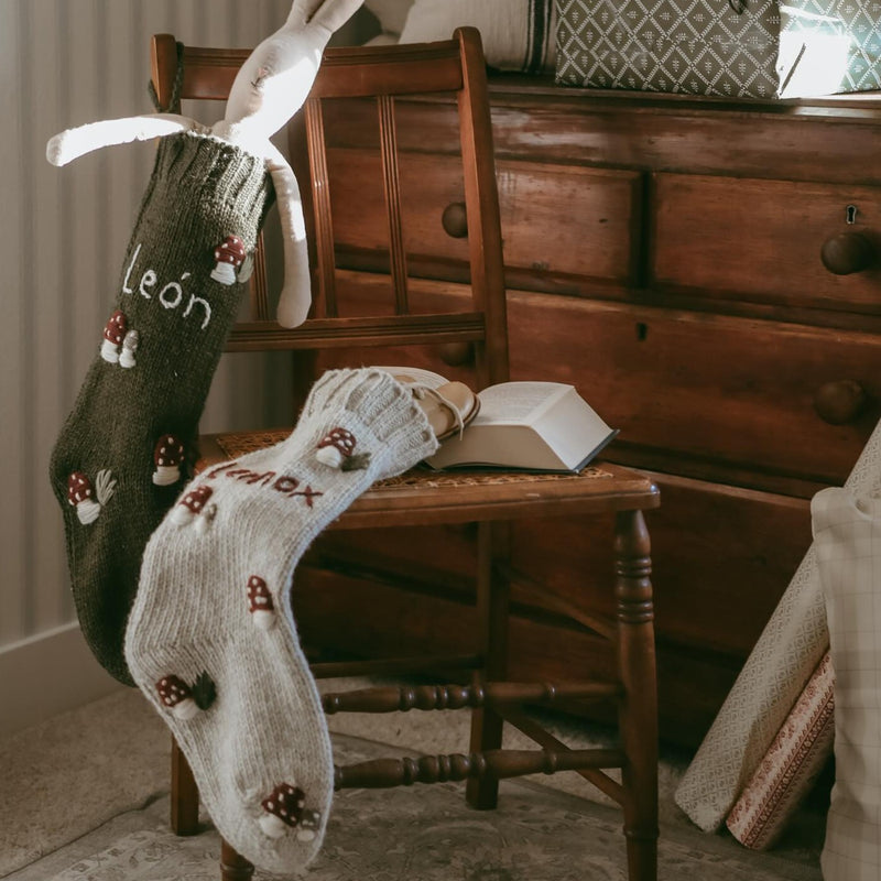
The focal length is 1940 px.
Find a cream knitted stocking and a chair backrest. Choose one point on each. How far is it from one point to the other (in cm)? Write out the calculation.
Cream knitted stocking: at (249, 615), depth ≈ 172.3 cm
Chair backrest: at (311, 160), depth ≈ 210.6 cm
Difference across the image ≈ 46.1 cm
Depth difference = 210.6 - 172.3 = 38.3 cm
Straight-line distance = √(difference across the image² + depth difference²) = √(46.1² + 38.3²) = 59.9 cm
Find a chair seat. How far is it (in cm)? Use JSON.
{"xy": [465, 488], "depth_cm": 184.2}
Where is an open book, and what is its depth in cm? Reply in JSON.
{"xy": [523, 426], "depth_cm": 188.8}
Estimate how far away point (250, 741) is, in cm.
171.1
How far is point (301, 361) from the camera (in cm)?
250.7
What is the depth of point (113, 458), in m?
1.958
